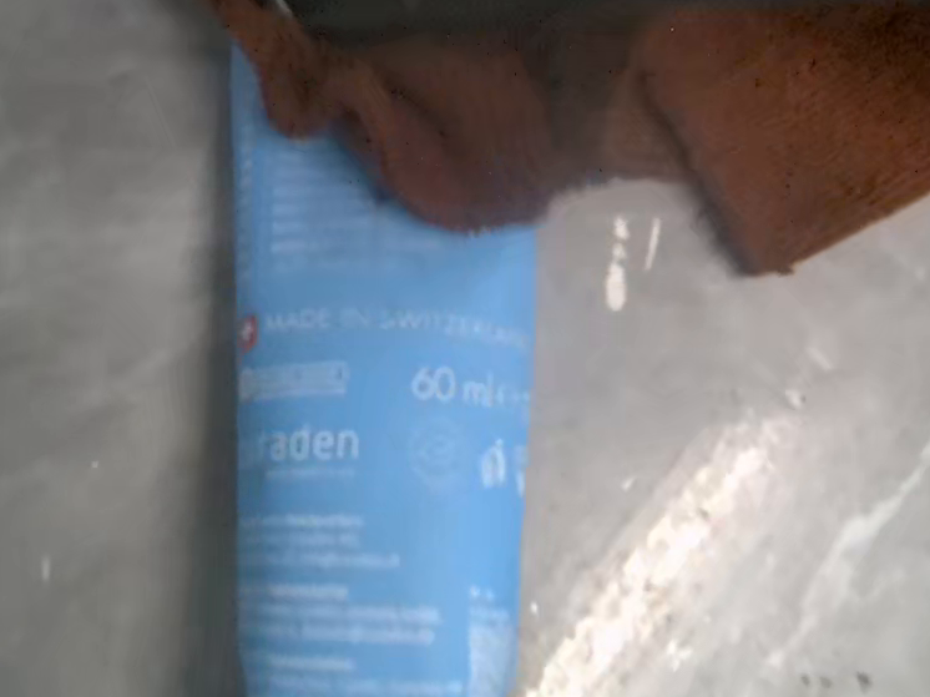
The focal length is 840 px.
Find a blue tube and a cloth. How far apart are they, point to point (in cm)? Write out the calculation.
Blue tube: at (380, 309), depth ≈ 9.3 cm
Cloth: at (680, 106), depth ≈ 11.0 cm
Difference across the image ≈ 4.7 cm
Depth difference = 11.0 - 9.3 = 1.7 cm
Total distance = sqrt(difference across the image^2 + depth difference^2) = sqrt(4.7^2 + 1.7^2) = 5.0 cm
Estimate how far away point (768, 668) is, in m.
0.112
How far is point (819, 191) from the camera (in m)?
0.113
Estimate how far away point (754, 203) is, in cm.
11.4
